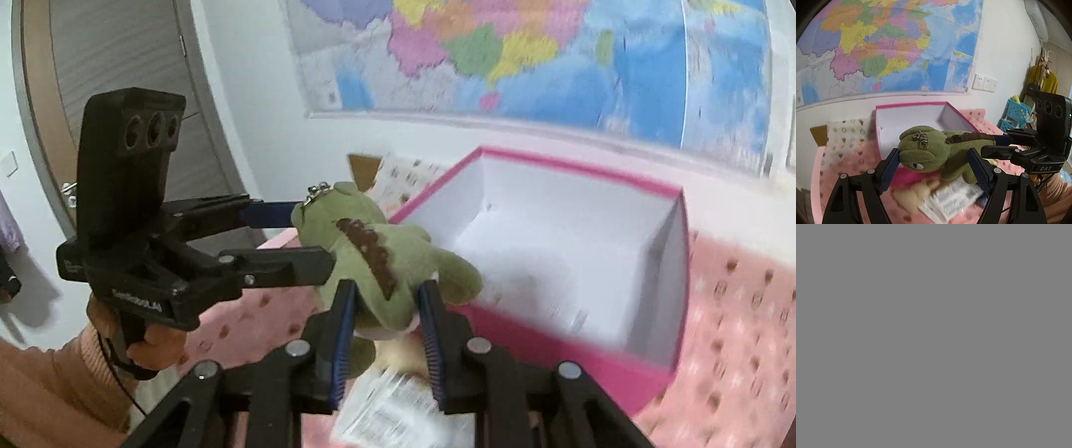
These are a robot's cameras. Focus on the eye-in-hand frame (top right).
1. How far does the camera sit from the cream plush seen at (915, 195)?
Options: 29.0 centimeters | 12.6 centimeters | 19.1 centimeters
19.1 centimeters
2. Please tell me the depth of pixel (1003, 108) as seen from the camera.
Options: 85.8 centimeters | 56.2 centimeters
85.8 centimeters
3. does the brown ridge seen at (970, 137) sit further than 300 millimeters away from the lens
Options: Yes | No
No
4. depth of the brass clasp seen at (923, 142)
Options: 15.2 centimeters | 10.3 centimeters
10.3 centimeters
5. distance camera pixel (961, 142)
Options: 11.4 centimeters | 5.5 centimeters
11.4 centimeters
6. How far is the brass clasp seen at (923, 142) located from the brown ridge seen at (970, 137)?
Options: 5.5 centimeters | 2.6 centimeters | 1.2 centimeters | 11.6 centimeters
5.5 centimeters
